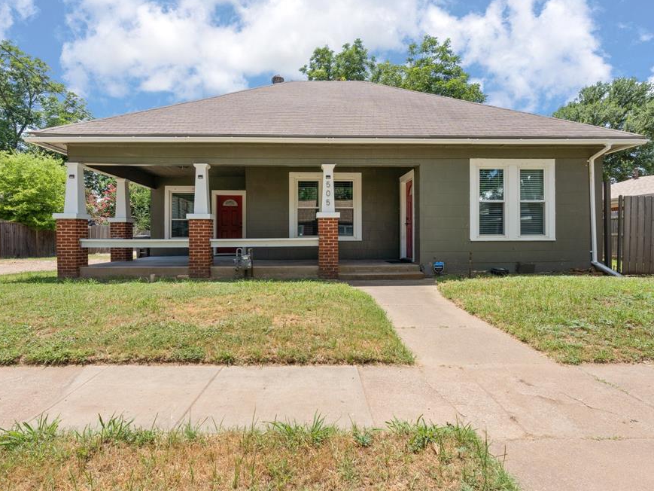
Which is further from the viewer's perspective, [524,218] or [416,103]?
[416,103]

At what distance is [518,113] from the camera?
1048 centimetres

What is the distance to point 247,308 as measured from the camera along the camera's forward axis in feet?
17.1

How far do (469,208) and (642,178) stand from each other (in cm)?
2062

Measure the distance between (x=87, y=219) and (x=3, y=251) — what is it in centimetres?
1194

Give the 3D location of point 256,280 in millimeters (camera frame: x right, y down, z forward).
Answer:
(-1568, 765, 7982)

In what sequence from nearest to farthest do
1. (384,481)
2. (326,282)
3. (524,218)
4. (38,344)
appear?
(384,481)
(38,344)
(326,282)
(524,218)

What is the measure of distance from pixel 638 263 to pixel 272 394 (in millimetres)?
9777

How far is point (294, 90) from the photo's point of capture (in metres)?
12.1

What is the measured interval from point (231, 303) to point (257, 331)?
4.14 feet

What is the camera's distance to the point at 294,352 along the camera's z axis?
393 centimetres

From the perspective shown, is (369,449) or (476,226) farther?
(476,226)

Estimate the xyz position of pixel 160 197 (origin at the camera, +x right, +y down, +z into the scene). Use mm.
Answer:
(-5896, -1700, 12682)

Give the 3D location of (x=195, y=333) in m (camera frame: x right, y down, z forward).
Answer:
(-1.57, 1.04, 4.30)

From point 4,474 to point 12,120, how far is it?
3868 cm

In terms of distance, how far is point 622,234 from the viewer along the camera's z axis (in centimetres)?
888

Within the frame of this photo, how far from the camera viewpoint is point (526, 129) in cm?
922

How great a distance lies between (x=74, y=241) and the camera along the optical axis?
847cm

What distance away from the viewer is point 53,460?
83.5 inches

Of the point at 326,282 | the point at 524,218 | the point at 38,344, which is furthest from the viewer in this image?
the point at 524,218

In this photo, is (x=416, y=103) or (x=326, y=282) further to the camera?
(x=416, y=103)

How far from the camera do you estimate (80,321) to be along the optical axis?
4.65 m

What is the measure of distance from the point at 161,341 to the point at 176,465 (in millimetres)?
2241
